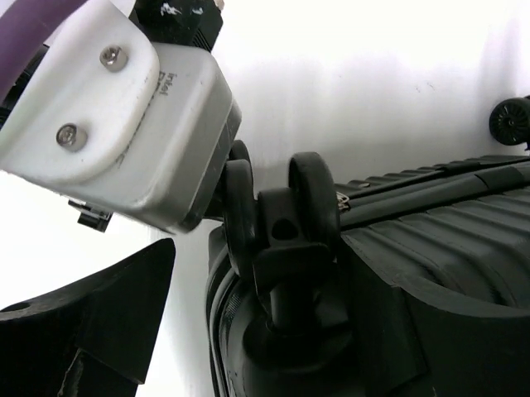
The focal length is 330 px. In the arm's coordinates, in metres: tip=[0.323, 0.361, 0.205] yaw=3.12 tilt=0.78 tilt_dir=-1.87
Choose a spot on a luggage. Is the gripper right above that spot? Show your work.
Luggage: at (378, 285)
Where the gripper would land: (255, 243)
Offset right in the picture ≈ 0.022 m
Offset up in the picture ≈ 0.000 m
Picture right, in the arm's axes = (cos(yaw), sin(yaw)) = (cos(3.12), sin(3.12)) = (-1.000, 0.022)
Picture up, in the arm's axes = (-sin(yaw), cos(yaw)) = (-0.022, -1.000)
Move = offset right × picture right + offset up × picture up = 0.022 × (-1.000, 0.022) + 0.000 × (-0.022, -1.000) = (-0.022, 0.000) m
New position = tip + move = (0.323, 0.361) + (-0.022, 0.000) = (0.301, 0.361) m
Distance to move = √((-0.022)² + 0.000²) = 0.022 m
Lined up (within 0.02 m)? 0.022 ≥ 0.02, so no
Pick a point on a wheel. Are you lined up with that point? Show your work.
Wheel: at (510, 115)
Where the gripper would land: (255, 243)
Offset right in the picture ≈ 0.320 m
Offset up in the picture ≈ 0.084 m
Picture right, in the arm's axes = (cos(yaw), sin(yaw)) = (cos(3.12), sin(3.12)) = (-1.000, 0.022)
Picture up, in the arm's axes = (-sin(yaw), cos(yaw)) = (-0.022, -1.000)
Move = offset right × picture right + offset up × picture up = 0.320 × (-1.000, 0.022) + 0.084 × (-0.022, -1.000) = (-0.322, -0.077) m
New position = tip + move = (0.323, 0.361) + (-0.322, -0.077) = (0.001, 0.284) m
Distance to move = √((-0.322)² + (-0.077)²) = 0.331 m
Lined up (within 0.02 m)? 0.331 ≥ 0.02, so no
